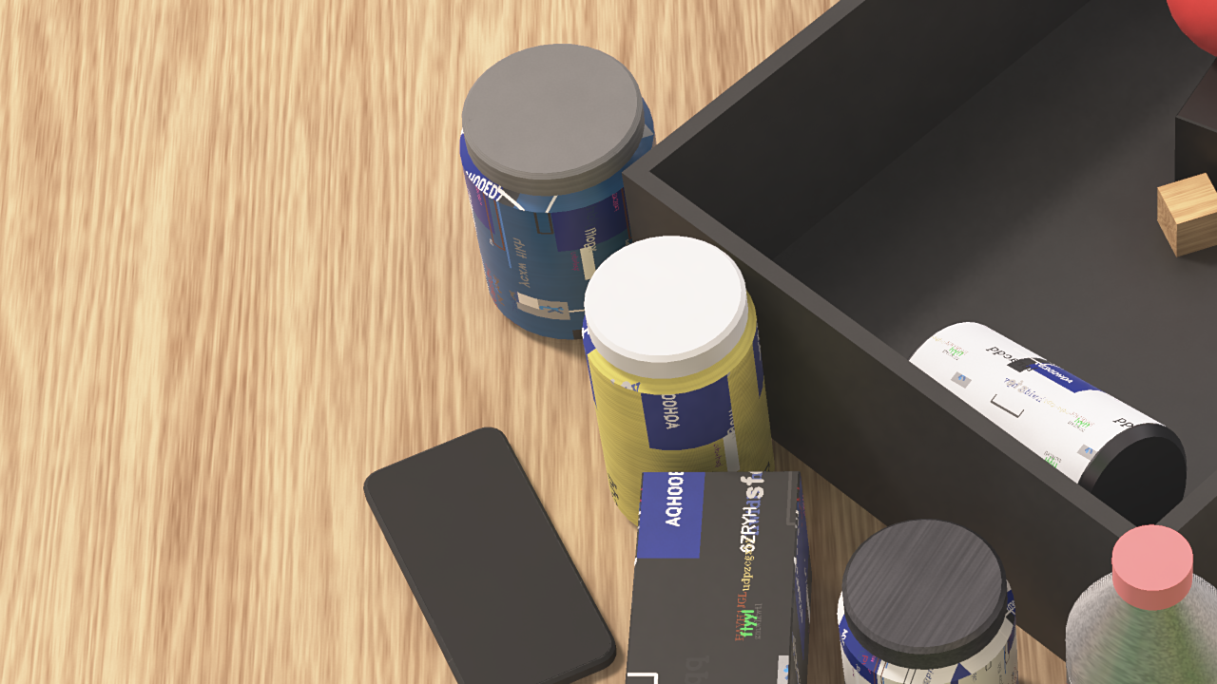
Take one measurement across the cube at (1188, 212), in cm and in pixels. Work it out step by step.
True size ≈ 3.2 cm
Endpoints: (1179, 180), (1199, 249)
Size in the image = √((1199 - 1179)² + (249 - 180)²) = 72 px
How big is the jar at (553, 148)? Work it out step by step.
True size ≈ 13.4 cm
Endpoints: (512, 321), (579, 44)
Size in the image = √((579 - 512)² + (321 - 44)²) = 285 px
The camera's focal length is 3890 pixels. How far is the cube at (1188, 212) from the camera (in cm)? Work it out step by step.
Distance = focal length · true size / size in the image = 3890 · 3.2 / 72 = 172.9 cm
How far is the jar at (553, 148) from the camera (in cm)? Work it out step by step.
Distance = focal length · true size / size in the image = 3890 · 13.4 / 285 = 182.9 cm
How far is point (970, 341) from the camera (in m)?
1.656
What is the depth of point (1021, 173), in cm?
179.9
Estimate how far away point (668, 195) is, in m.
1.659
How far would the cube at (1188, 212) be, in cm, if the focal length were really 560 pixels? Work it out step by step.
Distance = focal length · true size / size in the image = 560 · 3.2 / 72 = 24.9 cm
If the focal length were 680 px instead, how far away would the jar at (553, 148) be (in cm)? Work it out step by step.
Distance = focal length · true size / size in the image = 680 · 13.4 / 285 = 32.0 cm
